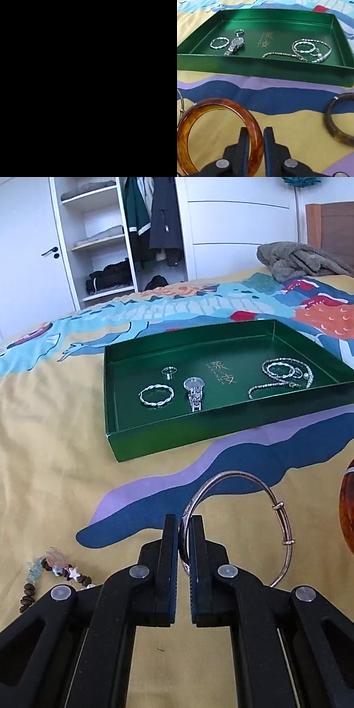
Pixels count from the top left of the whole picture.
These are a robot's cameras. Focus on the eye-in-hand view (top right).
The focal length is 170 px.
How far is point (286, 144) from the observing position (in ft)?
0.532

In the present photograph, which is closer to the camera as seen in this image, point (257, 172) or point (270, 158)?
point (270, 158)

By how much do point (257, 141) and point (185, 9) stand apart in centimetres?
69.5

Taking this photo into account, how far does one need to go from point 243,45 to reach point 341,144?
24.2 cm

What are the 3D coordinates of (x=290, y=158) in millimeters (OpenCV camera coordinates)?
(14, 39, 85)

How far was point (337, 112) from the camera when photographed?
183 millimetres

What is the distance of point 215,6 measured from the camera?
553 millimetres

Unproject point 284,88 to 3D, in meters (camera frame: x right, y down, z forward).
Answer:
(0.025, 0.000, 0.219)

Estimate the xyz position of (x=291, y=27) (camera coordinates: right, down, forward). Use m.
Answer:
(0.062, -0.142, 0.358)

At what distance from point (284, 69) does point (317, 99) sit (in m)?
0.060

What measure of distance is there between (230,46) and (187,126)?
0.195 meters

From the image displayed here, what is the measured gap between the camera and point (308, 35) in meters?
0.325

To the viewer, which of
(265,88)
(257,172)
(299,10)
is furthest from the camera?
(299,10)

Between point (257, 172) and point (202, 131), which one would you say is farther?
point (202, 131)

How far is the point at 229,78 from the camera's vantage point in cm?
24.1

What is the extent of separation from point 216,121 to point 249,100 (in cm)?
5.0

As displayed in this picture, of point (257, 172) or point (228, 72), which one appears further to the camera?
point (228, 72)

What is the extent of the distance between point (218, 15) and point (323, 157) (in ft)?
1.312

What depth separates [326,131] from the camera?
0.553ft

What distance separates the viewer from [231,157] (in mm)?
83

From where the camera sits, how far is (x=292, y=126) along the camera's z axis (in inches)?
6.98

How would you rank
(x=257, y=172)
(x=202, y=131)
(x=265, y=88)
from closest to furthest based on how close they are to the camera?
(x=257, y=172), (x=202, y=131), (x=265, y=88)

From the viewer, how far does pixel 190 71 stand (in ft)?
0.856
